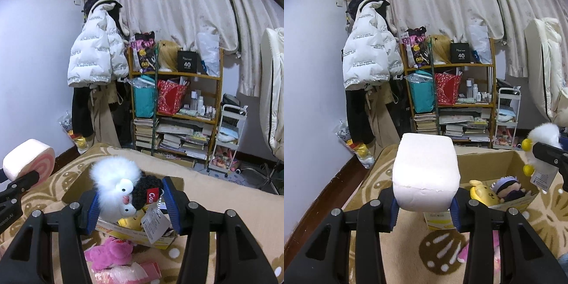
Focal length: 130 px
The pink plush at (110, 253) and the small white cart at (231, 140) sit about 1002 millimetres from each other.
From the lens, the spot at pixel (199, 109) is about 972 millimetres away.
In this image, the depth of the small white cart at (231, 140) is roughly 849 millimetres.
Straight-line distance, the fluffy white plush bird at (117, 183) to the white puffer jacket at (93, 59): 862 millimetres.
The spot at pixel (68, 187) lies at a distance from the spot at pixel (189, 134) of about 931 millimetres.
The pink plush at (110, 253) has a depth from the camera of 203 millimetres.
